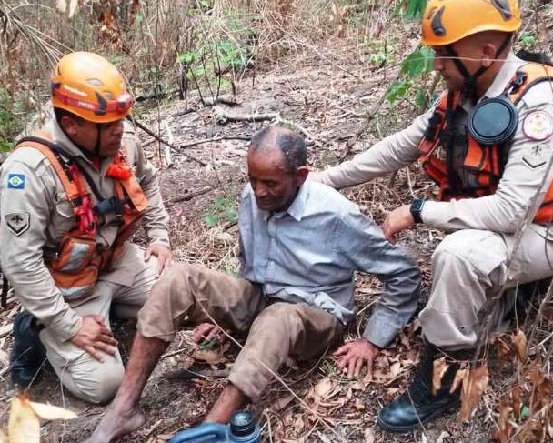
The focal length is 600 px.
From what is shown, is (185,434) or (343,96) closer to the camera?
(185,434)

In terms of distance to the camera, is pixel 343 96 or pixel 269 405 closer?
pixel 269 405

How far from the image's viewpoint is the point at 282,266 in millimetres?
3267

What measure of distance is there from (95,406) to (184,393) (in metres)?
0.56

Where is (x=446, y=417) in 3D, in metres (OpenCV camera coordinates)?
(0.80, 0.93, 2.83)

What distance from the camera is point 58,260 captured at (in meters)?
3.44

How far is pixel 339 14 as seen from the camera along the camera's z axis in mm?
7032

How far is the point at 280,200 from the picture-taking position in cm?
306

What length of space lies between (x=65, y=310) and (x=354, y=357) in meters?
1.61

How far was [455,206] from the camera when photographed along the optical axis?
8.95 feet

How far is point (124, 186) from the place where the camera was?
140 inches

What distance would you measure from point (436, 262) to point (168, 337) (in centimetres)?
137

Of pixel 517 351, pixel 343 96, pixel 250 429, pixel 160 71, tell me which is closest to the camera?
pixel 517 351

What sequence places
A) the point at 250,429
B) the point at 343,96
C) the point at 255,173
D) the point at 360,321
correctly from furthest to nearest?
1. the point at 343,96
2. the point at 360,321
3. the point at 255,173
4. the point at 250,429

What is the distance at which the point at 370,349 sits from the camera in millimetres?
3199

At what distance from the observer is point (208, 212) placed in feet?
16.7

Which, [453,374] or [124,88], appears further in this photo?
[124,88]

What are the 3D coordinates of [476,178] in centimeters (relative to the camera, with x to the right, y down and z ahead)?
(94, -20, 281)

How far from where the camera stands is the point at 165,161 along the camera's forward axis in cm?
619

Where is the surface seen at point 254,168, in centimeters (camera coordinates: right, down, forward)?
(-11, -26, 296)

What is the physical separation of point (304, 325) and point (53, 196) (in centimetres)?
151

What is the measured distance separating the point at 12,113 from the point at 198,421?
281 cm

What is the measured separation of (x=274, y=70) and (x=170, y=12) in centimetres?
185
